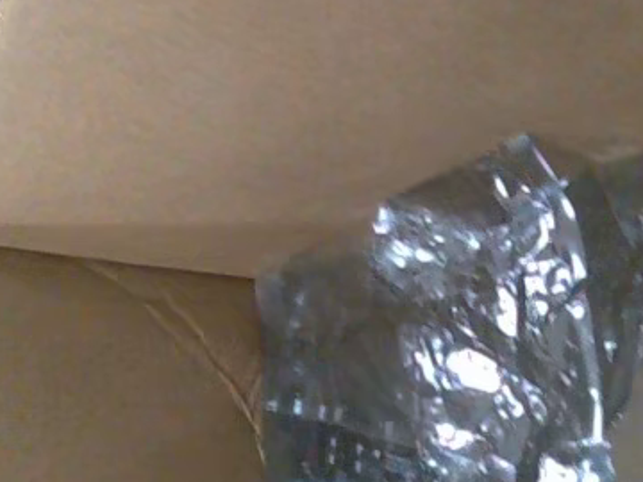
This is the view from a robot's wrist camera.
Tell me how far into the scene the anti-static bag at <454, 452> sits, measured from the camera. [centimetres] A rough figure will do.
Approximately 20 centimetres
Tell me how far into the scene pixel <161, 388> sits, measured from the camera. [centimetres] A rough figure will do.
Approximately 26 centimetres
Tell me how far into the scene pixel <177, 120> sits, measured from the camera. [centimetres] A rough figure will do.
Approximately 16 centimetres
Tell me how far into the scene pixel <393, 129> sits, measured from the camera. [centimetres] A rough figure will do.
Approximately 16 centimetres
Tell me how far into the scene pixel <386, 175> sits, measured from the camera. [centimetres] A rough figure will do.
Approximately 19 centimetres
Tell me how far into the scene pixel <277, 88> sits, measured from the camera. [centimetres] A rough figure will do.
Approximately 14 centimetres
